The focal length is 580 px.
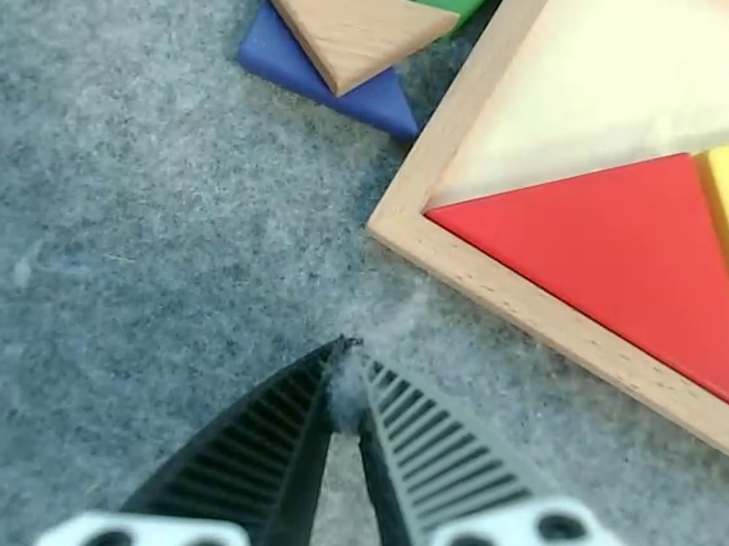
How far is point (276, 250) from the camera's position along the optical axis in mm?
141

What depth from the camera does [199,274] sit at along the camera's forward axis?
139mm

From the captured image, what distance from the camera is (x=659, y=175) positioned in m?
0.14

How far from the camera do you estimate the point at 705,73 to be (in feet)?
0.50

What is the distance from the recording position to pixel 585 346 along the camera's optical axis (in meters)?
0.14

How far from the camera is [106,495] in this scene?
132mm

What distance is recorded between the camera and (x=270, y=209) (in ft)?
0.47

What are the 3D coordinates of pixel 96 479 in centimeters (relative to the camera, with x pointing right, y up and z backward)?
(-6.0, -4.6, -13.2)

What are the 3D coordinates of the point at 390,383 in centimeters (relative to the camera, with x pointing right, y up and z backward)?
(0.5, -2.1, -11.2)

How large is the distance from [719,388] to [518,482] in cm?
8.0

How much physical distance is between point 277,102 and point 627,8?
0.319 feet

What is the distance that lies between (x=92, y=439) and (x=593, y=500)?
0.385 ft

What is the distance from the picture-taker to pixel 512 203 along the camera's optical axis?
0.14m

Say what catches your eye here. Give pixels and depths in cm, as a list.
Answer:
- red triangle (623, 253): 13.7 cm
- wooden triangle (344, 24): 13.3 cm
- tray (483, 267): 13.5 cm

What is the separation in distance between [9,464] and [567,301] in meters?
0.13
